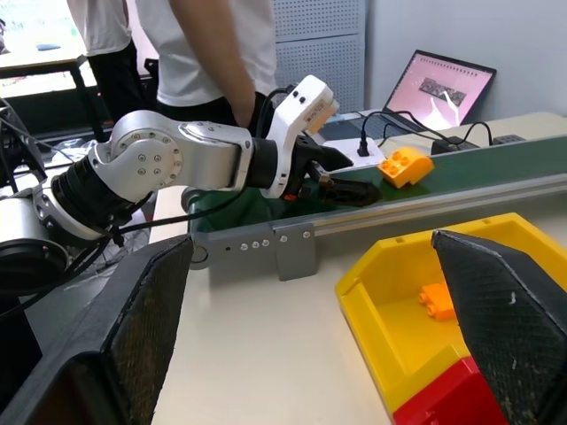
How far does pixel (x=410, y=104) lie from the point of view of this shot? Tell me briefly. Depth: 115.7cm.
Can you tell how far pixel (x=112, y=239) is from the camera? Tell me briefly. The depth is 31.6cm.
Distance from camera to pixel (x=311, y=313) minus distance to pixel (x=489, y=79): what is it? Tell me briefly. Around -54.9cm, I think.
